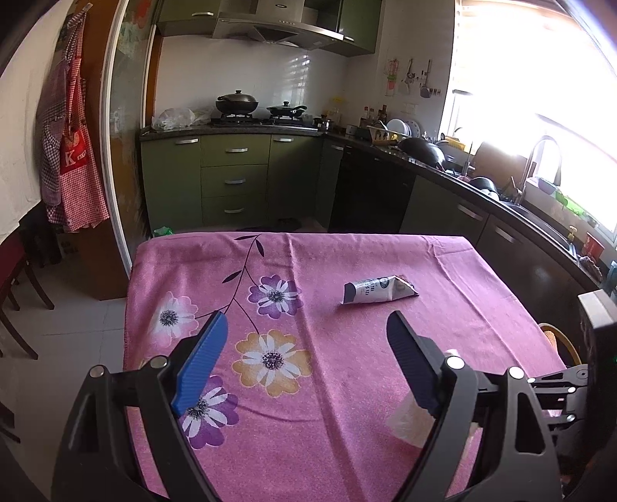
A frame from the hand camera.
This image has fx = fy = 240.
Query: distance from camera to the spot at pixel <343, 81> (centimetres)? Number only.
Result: 188.2
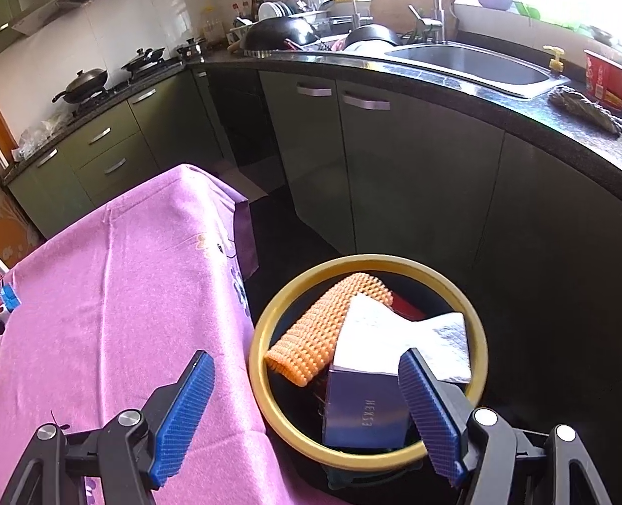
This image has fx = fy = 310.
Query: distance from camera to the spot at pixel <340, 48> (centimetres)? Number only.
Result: 85.4
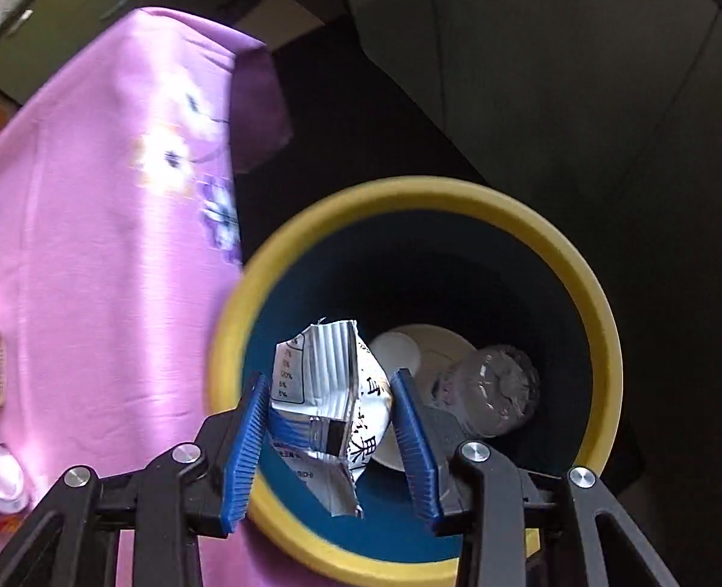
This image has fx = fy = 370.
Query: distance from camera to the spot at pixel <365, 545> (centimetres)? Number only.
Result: 18.5
